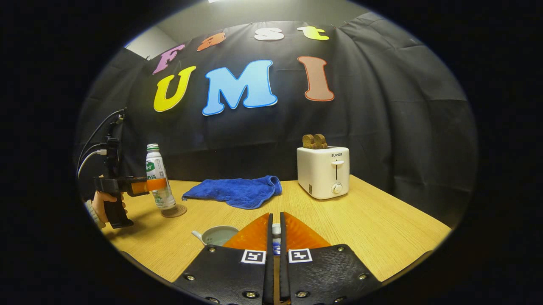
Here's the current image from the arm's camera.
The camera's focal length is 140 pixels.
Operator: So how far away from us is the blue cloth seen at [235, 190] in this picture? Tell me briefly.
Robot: 49.0 cm or so.
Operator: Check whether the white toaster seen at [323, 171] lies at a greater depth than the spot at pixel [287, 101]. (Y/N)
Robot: N
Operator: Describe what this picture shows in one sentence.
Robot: A fisheye view over a gripper's orange jaws shows a wooden table with a white toaster holding bread, a blue cloth and a bottle being held by another gripper, in front of a black backdrop with colourful letters.
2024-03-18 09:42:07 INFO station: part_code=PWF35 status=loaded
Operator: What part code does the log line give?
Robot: PWF35
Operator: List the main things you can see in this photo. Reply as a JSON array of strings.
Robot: ["toaster", "bread", "blue cloth", "bottle", "green bowl-like dish", "wooden table", "black backdrop", "colourful letters", "gripper jaws"]
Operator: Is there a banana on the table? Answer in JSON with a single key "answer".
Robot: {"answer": "no"}
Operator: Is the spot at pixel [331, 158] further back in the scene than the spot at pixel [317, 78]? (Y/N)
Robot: N
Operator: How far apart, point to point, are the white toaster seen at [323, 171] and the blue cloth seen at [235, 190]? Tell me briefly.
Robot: Roughly 31.2 cm.
